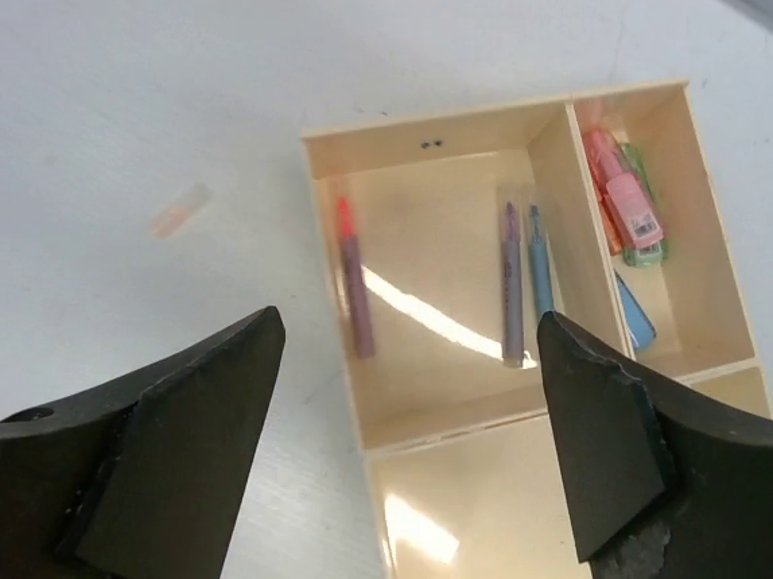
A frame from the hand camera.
Check whether the blue pen at pixel (540, 263) sits less than 10 cm away from the jaw tips.
Answer: No.
How far must the arm move sideways so the gripper is aligned with the purple pen at pixel (513, 295)?
Answer: Something like 5.8 cm right.
Please find the distance between the pink pen at pixel (629, 205) and the gripper's fingertips.
Answer: Around 23.7 cm to the pink pen at pixel (629, 205).
How far does the TCP still need to travel forward to reach the level of the purple pen at pixel (513, 295)?
Answer: Close to 11.6 cm.
